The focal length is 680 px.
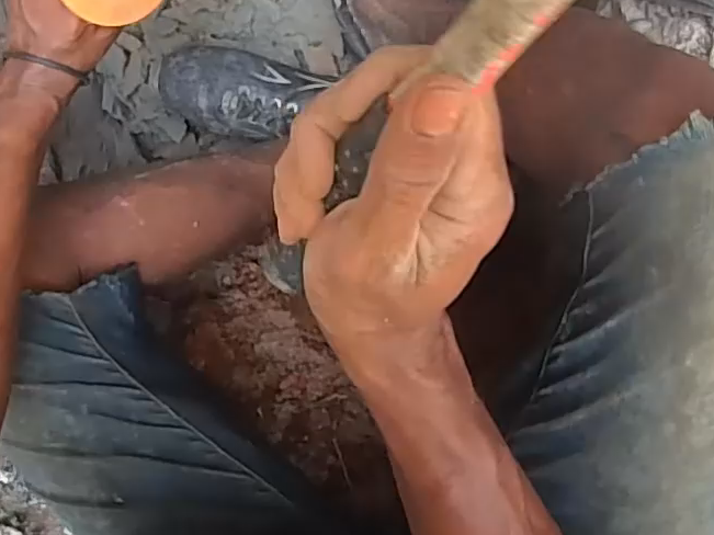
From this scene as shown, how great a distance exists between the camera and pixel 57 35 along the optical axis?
32.9 centimetres

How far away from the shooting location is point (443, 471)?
0.27 m

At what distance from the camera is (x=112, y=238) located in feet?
1.42

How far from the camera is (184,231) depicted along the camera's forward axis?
472 millimetres

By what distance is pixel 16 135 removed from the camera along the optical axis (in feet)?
1.08

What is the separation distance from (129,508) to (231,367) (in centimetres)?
21.8

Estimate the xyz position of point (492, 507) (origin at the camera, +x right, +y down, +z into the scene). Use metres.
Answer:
(0.060, 0.101, 0.271)

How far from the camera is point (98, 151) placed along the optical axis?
2.222 feet

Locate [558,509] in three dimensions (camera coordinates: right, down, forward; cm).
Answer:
(10.5, 12.0, 31.6)

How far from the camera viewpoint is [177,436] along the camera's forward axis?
1.335ft

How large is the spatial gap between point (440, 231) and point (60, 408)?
0.28 metres

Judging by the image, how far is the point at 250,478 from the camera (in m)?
0.42

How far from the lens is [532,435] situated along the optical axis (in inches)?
12.75

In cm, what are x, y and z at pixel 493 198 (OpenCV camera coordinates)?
(4.1, -2.1, 20.0)
